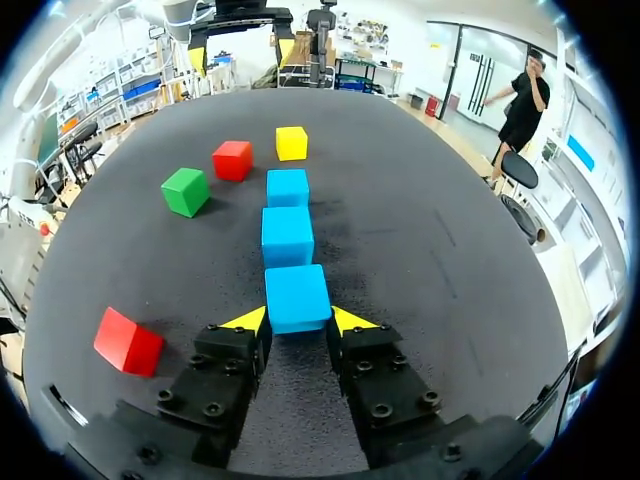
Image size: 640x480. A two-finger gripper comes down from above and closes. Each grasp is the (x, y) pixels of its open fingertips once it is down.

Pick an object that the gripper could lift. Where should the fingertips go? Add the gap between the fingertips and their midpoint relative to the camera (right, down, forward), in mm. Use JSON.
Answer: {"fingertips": [[205, 163], [269, 168]], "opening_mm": 77, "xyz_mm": [-74, -70, 202]}

